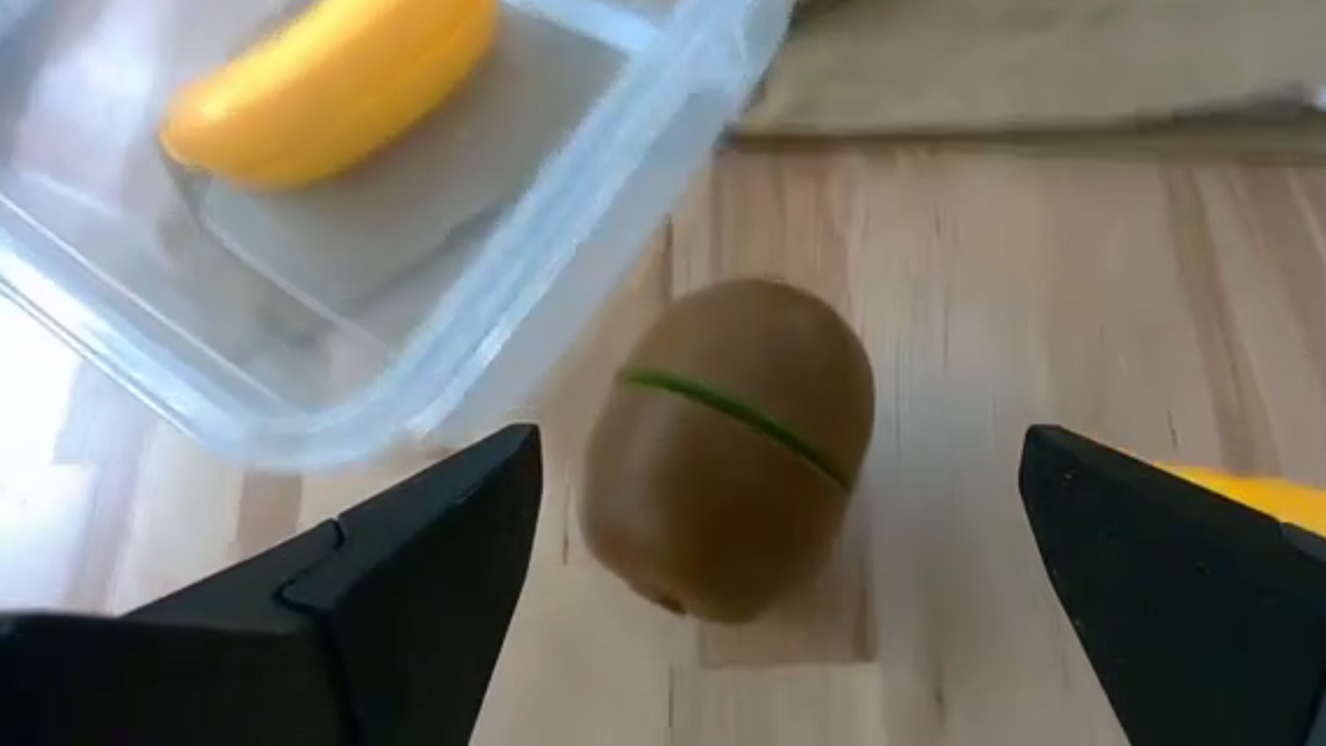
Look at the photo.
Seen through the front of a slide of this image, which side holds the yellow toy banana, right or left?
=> Left
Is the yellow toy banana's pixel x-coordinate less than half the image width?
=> Yes
